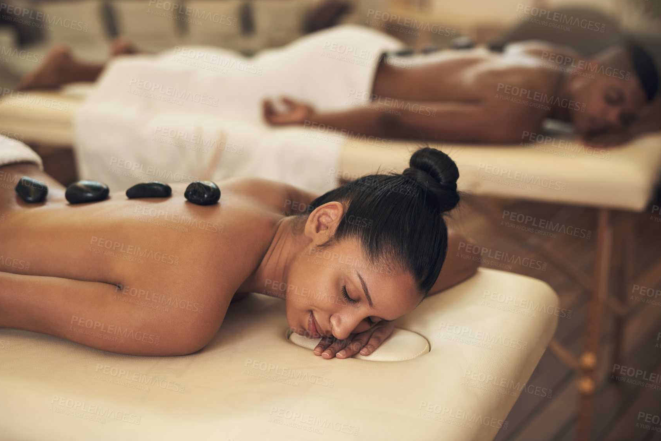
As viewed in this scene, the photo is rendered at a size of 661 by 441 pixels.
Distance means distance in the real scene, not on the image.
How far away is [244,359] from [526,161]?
0.93m

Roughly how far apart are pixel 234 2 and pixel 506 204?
8.64 feet

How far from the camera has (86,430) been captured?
2.08 feet

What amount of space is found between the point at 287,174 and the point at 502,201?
159 cm

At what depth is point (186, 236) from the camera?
2.60 feet

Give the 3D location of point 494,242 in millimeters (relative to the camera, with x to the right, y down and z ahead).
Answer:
(729, 98, 2465)

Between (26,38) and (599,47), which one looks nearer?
(599,47)

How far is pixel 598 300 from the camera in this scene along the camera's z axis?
131 centimetres

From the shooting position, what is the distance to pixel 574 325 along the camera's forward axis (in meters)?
1.84

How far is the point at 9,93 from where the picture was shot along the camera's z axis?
201 cm

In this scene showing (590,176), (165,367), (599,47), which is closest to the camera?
(165,367)

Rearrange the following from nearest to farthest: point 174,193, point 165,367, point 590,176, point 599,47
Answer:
point 165,367 < point 174,193 < point 590,176 < point 599,47

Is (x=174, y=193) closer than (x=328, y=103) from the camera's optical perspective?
Yes

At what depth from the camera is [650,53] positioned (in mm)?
2334

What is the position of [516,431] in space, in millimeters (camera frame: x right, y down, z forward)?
(456, 519, 1365)

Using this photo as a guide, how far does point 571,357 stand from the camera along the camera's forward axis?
4.60ft

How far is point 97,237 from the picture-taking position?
81 cm

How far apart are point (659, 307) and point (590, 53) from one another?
3.85 ft

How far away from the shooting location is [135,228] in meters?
0.81

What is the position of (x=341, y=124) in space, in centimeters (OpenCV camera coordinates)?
(3, -28, 163)

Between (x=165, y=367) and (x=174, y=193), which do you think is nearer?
(x=165, y=367)

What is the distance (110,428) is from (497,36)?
354cm

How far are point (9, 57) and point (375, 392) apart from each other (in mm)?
3641
